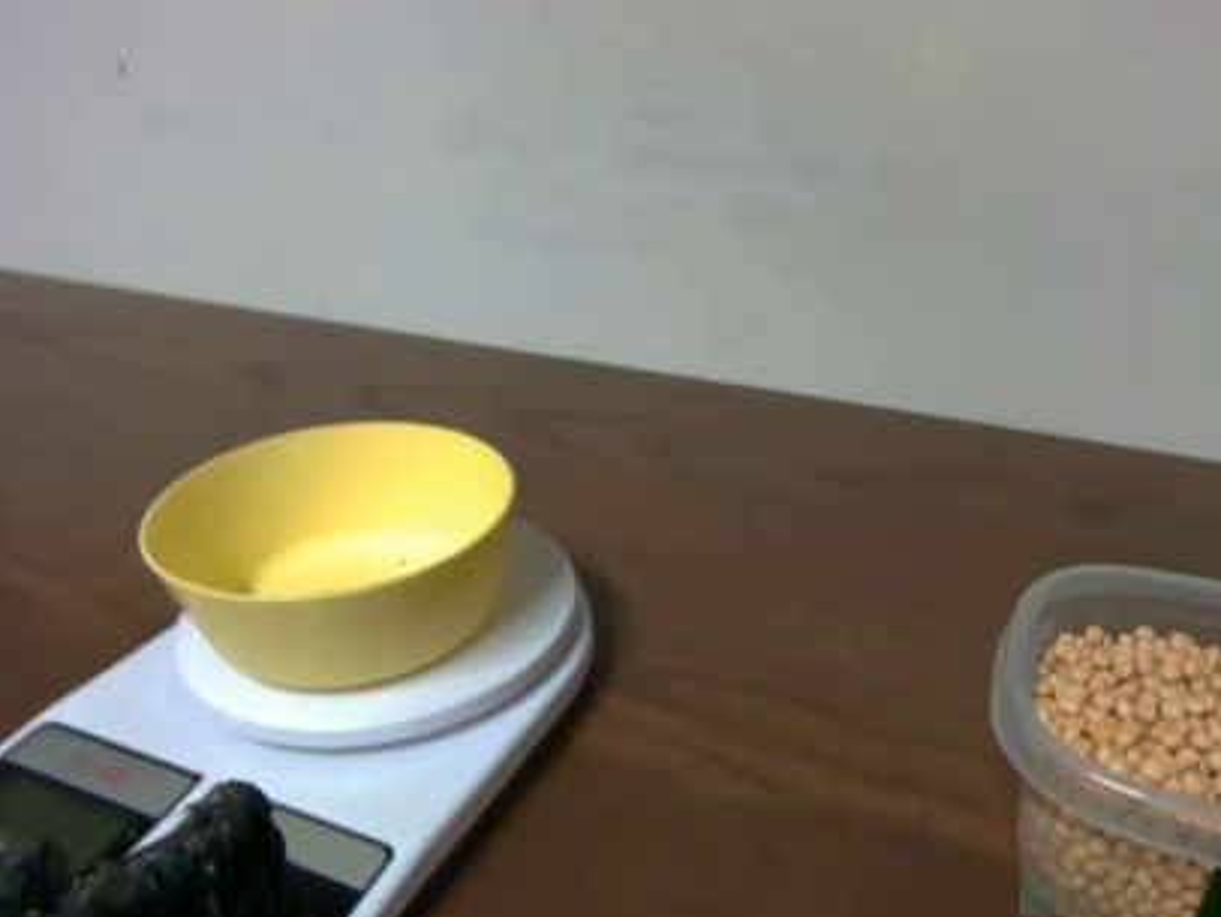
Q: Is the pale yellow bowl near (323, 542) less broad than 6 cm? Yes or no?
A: No
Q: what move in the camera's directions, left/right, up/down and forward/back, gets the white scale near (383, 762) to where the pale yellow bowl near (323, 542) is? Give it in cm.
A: Left: 4.7 cm, up: 6.9 cm, forward: 6.2 cm
